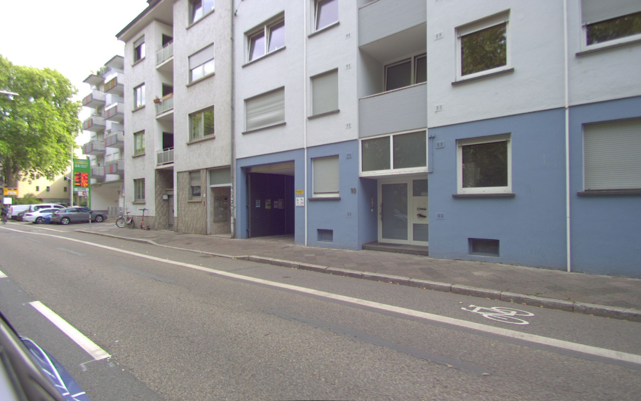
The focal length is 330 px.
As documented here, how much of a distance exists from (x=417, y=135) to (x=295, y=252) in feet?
16.5

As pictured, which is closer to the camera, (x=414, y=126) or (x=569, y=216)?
(x=569, y=216)

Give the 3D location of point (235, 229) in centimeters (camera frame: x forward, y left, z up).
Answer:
(1424, 341, -127)

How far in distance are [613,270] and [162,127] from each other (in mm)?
20620

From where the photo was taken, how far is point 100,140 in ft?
133

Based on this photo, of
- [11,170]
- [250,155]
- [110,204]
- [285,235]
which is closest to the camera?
[250,155]

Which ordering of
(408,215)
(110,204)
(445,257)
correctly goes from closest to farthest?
(445,257), (408,215), (110,204)

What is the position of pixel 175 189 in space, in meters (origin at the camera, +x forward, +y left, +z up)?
(17.69, 7.44, 0.52)

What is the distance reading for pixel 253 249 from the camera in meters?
11.8

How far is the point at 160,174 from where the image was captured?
1955 centimetres

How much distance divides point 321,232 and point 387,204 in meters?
2.39

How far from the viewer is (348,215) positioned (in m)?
10.5

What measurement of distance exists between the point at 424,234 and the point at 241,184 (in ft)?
25.6

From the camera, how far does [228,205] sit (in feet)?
54.5

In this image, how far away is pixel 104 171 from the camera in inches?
1383

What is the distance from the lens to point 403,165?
30.8 ft

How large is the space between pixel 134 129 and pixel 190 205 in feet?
27.0

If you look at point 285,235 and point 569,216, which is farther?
point 285,235

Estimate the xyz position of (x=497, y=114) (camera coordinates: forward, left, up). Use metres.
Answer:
(7.71, -4.22, 1.90)

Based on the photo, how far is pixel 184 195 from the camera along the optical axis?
1716 cm

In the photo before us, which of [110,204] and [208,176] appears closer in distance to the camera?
[208,176]

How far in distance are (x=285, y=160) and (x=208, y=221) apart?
231 inches

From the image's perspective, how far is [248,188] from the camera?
14.7 meters
